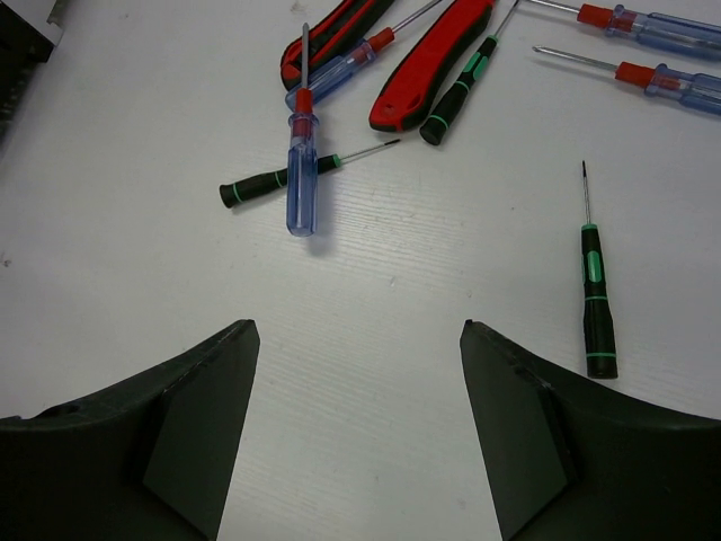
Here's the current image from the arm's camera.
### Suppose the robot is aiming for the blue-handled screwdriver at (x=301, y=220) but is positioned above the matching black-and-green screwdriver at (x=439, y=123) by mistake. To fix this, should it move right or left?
left

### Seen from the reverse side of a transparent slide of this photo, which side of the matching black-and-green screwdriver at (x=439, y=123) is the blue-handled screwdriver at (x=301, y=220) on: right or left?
right

